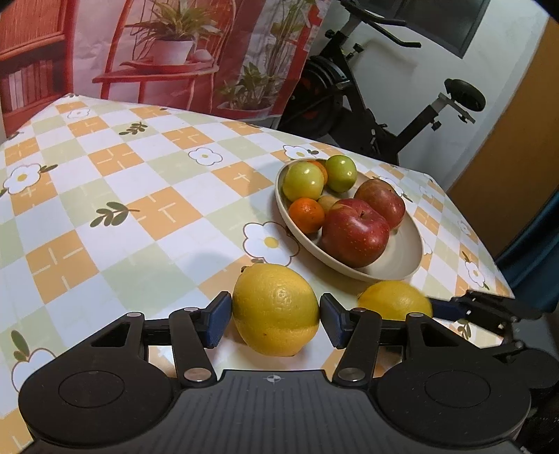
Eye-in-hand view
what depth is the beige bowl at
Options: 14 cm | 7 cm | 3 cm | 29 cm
29 cm

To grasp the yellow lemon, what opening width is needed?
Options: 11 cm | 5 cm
5 cm

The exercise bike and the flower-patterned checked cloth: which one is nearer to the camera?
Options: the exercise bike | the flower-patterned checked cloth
the flower-patterned checked cloth

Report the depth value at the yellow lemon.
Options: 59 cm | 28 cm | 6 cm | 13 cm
13 cm

